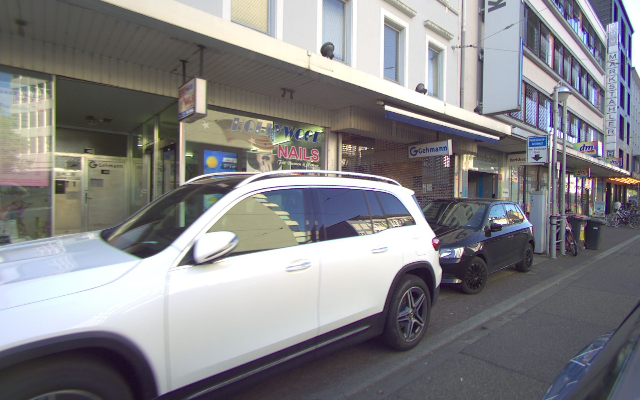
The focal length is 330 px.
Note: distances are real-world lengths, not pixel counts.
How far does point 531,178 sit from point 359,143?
12436 mm

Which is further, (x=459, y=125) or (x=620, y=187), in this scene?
(x=620, y=187)

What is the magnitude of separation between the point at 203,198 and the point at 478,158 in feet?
43.3

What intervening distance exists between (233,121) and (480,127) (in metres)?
7.47

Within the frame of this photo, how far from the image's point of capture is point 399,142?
34.6ft

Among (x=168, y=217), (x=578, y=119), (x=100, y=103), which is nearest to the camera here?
(x=168, y=217)

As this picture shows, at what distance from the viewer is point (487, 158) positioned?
44.4ft

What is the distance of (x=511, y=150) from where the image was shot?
15.1 meters

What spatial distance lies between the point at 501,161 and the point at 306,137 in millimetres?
10388

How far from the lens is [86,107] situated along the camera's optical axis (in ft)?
21.7

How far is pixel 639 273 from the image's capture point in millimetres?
6715

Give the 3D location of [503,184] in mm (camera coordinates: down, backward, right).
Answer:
(-517, -14723, 8367)

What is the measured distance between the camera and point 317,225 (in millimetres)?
3745

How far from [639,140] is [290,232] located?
185 ft

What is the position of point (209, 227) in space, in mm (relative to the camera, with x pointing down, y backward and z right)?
(327, -3546, -1136)

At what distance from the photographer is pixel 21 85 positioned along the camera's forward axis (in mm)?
5292

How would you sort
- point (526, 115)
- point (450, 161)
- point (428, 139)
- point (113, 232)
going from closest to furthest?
1. point (113, 232)
2. point (428, 139)
3. point (450, 161)
4. point (526, 115)

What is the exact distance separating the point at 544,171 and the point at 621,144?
23.1 m

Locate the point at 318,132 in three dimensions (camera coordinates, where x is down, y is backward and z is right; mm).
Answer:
(-1540, -8269, 59)

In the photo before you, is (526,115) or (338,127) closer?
(338,127)

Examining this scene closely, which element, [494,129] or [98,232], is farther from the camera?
[494,129]

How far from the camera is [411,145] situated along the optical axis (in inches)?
382

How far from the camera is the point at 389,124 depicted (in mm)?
8478
